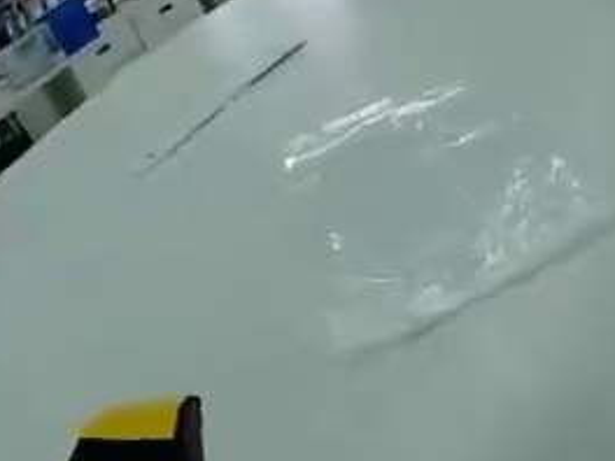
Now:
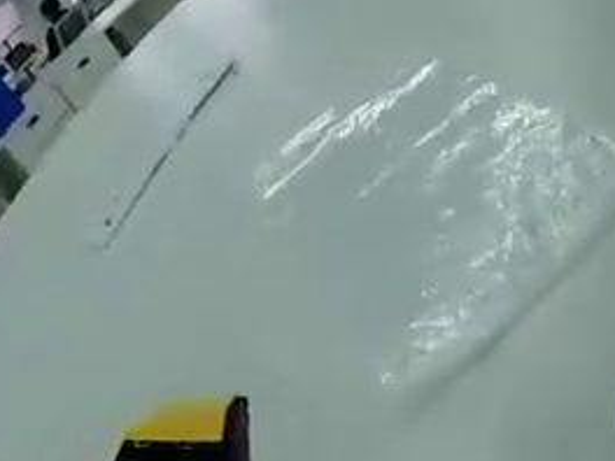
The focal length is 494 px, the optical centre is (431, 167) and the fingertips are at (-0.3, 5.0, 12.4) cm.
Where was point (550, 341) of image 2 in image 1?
[486, 333]
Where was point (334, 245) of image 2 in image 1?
[341, 215]
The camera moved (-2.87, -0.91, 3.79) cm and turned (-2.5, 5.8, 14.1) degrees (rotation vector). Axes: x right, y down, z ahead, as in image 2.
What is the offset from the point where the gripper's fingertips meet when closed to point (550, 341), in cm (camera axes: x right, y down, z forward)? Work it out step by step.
Match in image 1: (486, 333)
Lens distortion: noticeable, but triangulation still works here
Without the rotation = (486, 333) rotated by (2.5, -5.8, -14.1) degrees = (471, 296)
Shift in x = 471 - 550 = -79 px
Pixels from centre = 471 - 431 = 40 px
Depth = (focal length × move right - pixels from centre × move ahead) / shift = (494 × (-2.87) - 40 × 3.79) / (-79) = (-1417.78 - 151.6) / (-79) = -1569.38 / (-79) = 19.9 cm
Right of the camera ≈ 5.1 cm
Down from the camera ≈ 7.5 cm
Offset = (right, down, depth) - fingertips = (5.1, 7.5, 19.9) - (-0.3, 5.0, 12.4) = (5.4, 2.5, 7.5) cm
Is that point where the fingertips would close? no
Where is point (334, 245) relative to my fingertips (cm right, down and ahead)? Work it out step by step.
Match in image 1: (341, 215)
Lens distortion: small
Without the rotation = (341, 215) rotated by (2.5, -5.8, -14.1) degrees = (301, 221)
Shift in x = 301 - 334 = -33 px
Pixels from centre = 301 - 431 = -130 px
Depth = (focal length × move right - pixels from centre × move ahead) / shift = (494 × (-2.87) - (-130) × 3.79) / (-33) = (-1417.78 - (-492.7)) / (-33) = -925.08 / (-33) = 28.0 cm
Right of the camera = (x - centre x) × depth / focal length = (334 - 431) × 28.0 / 494 = -5.5 cm
Down from the camera = (y - centre y) × depth / focal length = (245 - 167) × 28.0 / 494 = 4.4 cm
Offset = (right, down, depth) - fingertips = (-5.5, 4.4, 28.0) - (-0.3, 5.0, 12.4) = (-5.2, -0.6, 15.6) cm
Is that point where the fingertips would close? no
